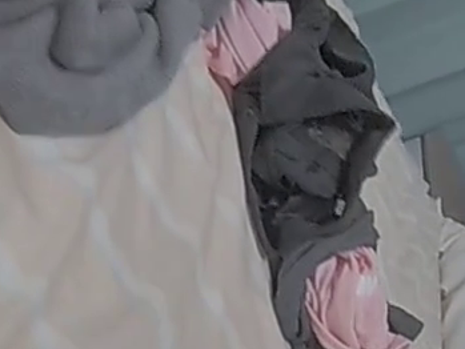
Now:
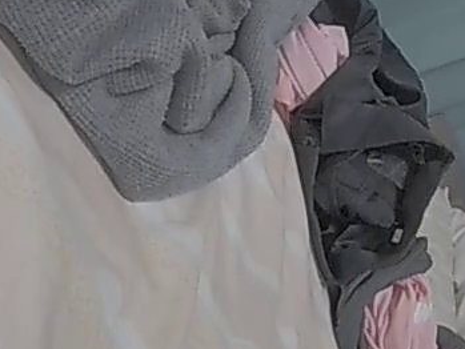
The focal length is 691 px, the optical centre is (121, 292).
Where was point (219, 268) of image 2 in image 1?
[123, 212]
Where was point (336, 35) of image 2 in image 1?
[279, 10]
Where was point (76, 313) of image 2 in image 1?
out of view
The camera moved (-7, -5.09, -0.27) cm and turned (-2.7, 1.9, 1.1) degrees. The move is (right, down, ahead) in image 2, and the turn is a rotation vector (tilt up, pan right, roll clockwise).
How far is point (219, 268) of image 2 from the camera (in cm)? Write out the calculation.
In image 1: (123, 212)
Lens distortion: small
Corrected for the turn = (123, 212) rotated by (2.7, -1.9, -1.1) degrees = (98, 179)
Disparity in x = 98 - 219 = -121 px
Pixels from centre = 98 - 121 = -23 px
Depth = (focal length × move right - pixels from centre × move ahead) / disparity = (691 × (-7) - (-23) × (-0.27)) / (-121) = (-4837 - 6.21) / (-121) = -4843.21 / (-121) = 40.0 cm
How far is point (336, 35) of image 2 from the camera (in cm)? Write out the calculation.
In image 1: (279, 10)
Lens distortion: too large to triangulate
Depth by eye ≈ 55.0 cm
